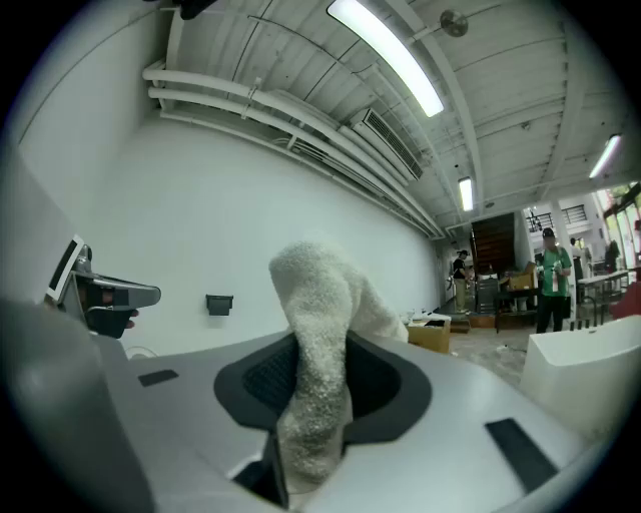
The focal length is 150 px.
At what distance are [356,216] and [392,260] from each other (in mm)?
1008

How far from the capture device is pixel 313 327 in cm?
9.3

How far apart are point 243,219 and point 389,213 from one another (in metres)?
2.398

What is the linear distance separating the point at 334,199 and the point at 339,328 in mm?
1819

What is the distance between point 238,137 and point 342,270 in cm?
173.8

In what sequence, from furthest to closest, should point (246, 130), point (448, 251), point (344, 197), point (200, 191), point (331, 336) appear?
1. point (448, 251)
2. point (344, 197)
3. point (246, 130)
4. point (200, 191)
5. point (331, 336)

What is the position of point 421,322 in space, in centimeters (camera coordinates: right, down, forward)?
(132.9, 88.4, 176.6)

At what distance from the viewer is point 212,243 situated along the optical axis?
3.087 ft

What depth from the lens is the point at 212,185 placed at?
3.171 ft

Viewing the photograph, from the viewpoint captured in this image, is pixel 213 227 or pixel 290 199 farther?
pixel 290 199

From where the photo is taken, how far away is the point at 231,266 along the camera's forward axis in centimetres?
101.0

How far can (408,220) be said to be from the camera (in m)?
2.847

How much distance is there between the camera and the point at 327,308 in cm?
9.8

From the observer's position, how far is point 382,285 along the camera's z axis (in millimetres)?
2110

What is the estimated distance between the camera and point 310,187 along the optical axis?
1568mm

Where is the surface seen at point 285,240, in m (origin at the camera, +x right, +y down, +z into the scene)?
(-0.331, -0.144, 1.308)

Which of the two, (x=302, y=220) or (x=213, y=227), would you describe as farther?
(x=302, y=220)

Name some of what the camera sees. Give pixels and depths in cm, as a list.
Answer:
- cloth (314, 330): 9.2 cm
